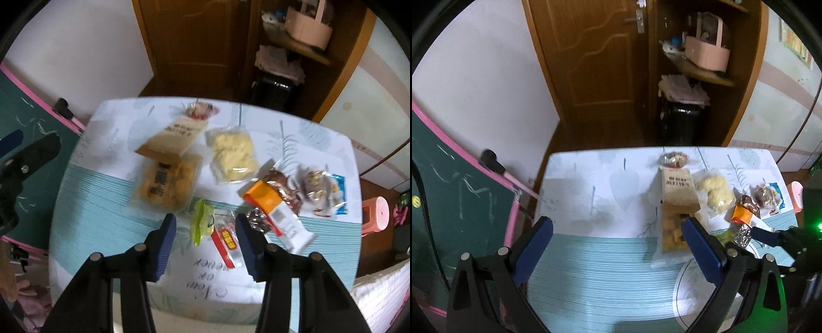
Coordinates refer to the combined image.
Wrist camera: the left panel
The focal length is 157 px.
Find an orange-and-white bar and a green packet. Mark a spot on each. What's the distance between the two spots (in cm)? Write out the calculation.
Orange-and-white bar: at (277, 210), depth: about 19.4 cm
Green packet: at (202, 220), depth: about 15.8 cm
Difference across the image: about 10.0 cm
Depth difference = 19.4 - 15.8 = 3.6 cm
Distance = sqrt(difference across the image^2 + depth difference^2) = sqrt(10.0^2 + 3.6^2) = 10.6 cm
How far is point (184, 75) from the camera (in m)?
1.234
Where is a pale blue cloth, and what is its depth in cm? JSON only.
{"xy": [90, 192], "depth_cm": 23.8}
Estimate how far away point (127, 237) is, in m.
0.209
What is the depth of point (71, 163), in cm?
26.4
